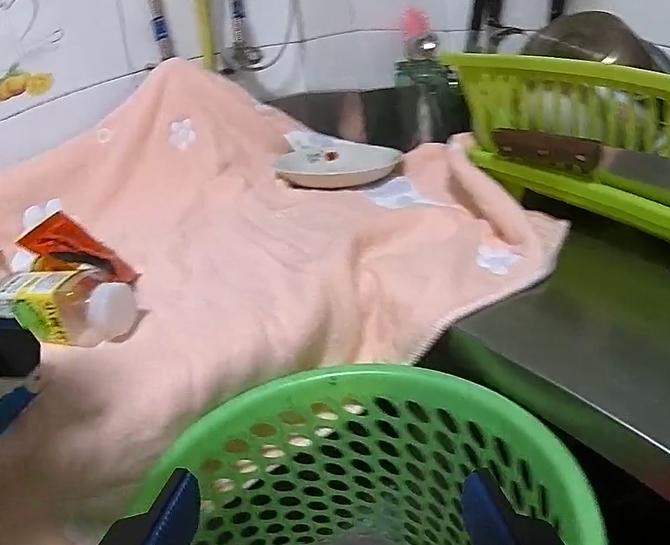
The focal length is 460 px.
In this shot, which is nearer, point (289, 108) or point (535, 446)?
point (535, 446)

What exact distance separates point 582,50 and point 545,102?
0.10m

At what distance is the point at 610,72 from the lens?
0.32 metres

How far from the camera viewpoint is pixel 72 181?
0.61 metres

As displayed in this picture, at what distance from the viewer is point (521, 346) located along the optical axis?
10.94 inches

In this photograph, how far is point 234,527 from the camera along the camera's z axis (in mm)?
300

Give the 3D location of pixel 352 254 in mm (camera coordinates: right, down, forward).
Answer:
(13, -15, 362)

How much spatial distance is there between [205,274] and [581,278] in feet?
1.08

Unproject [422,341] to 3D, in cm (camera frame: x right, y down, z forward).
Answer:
(6.1, 4.7, 31.1)

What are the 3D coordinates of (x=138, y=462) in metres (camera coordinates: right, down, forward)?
(-0.129, 0.119, 0.258)

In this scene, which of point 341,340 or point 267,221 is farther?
point 267,221

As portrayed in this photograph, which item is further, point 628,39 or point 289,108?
point 289,108

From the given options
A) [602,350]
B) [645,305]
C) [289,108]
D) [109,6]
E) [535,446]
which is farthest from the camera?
[289,108]

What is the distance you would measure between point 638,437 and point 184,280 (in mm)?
375

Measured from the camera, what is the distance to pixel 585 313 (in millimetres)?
301

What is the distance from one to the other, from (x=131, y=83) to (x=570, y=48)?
63.7 cm

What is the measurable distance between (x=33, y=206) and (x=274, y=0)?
0.55 m

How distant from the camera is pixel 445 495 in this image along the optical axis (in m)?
0.32

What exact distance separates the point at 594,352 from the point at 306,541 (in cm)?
29.3

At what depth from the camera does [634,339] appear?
268 millimetres

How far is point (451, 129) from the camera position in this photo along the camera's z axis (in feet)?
2.31

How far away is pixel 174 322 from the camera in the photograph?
33.6 centimetres

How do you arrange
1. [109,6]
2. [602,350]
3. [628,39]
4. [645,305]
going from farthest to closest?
[109,6] > [628,39] > [645,305] > [602,350]
